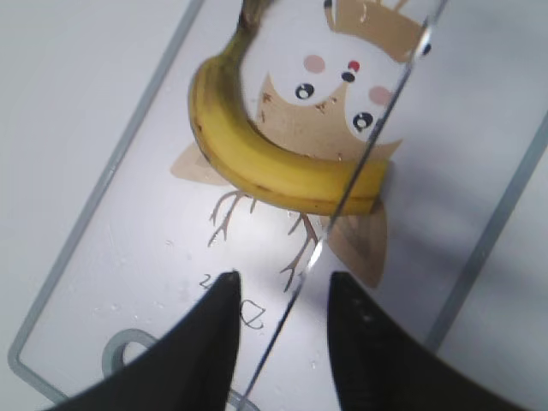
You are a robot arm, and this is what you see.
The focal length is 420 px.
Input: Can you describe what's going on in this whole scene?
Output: A yellow banana lies on a white board with grey edging, printed with a cartoon animal that has antlers and rosy cheeks. A long, thin, pale object stretches diagonally across the view above it. Two dark, blurry gripper fingers reach in from the bottom edge.
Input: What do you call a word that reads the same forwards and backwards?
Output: A palindrome
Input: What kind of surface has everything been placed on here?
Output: A white board with a cartoon animal print
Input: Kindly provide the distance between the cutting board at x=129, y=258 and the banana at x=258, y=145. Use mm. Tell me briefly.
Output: roughly 111 mm
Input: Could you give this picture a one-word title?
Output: Banana
